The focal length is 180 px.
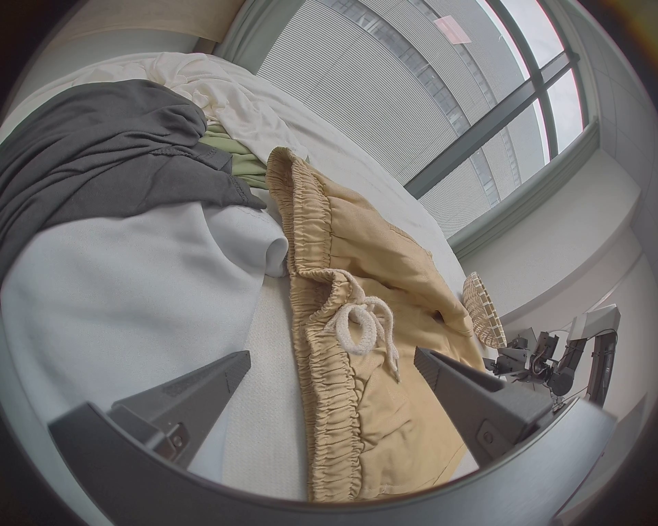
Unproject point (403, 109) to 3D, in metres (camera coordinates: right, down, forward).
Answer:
(0.472, -0.964, 0.843)

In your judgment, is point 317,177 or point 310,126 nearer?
point 317,177

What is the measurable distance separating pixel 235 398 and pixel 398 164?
57.28 inches

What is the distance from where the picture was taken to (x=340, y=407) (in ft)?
0.285

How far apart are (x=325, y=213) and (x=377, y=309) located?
8.4cm

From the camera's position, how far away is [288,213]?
13.5 centimetres

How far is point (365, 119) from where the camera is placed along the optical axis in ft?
2.934

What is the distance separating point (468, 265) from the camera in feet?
5.305

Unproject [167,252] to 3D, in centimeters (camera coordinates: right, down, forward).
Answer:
(-8.3, -0.5, 7.1)

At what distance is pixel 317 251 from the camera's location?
12.8 centimetres

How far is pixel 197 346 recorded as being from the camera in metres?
0.067

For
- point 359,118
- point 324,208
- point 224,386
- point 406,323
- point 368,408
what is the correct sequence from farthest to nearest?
point 359,118
point 406,323
point 324,208
point 368,408
point 224,386

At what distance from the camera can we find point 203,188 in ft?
0.309

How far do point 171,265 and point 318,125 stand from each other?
2.130 feet

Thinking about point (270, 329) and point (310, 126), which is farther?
point (310, 126)

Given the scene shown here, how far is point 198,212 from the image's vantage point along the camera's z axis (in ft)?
0.284

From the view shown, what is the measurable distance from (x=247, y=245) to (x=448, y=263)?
0.791 m

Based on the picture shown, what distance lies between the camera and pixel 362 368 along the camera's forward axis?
0.112 m

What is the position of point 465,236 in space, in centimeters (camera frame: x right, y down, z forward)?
(130.6, -25.9, 142.8)

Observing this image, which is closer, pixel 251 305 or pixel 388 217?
pixel 251 305

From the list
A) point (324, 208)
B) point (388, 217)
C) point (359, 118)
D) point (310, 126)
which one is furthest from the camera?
point (359, 118)

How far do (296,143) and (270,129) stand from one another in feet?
0.153

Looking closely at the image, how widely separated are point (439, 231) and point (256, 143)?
1.249 metres
